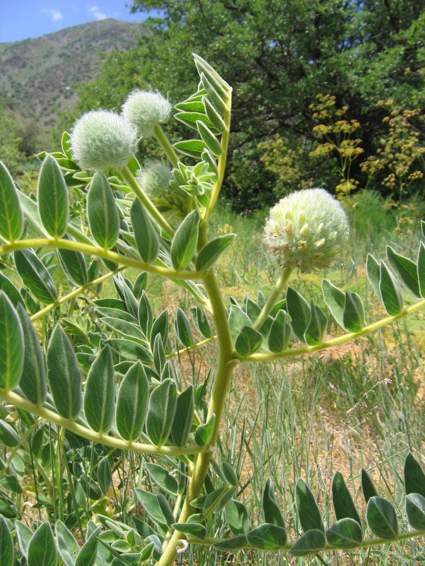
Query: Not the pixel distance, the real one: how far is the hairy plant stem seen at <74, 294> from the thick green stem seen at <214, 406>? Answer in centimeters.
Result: 13.1 centimeters
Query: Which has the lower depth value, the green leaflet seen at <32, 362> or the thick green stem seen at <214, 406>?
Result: the green leaflet
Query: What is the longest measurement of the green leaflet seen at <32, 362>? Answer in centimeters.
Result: 4.3 centimeters
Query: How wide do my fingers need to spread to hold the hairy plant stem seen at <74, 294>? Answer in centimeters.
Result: 0.4 centimeters
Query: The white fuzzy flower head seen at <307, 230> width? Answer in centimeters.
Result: 4.5 centimeters
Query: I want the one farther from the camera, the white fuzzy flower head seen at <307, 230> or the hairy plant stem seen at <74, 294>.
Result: the hairy plant stem
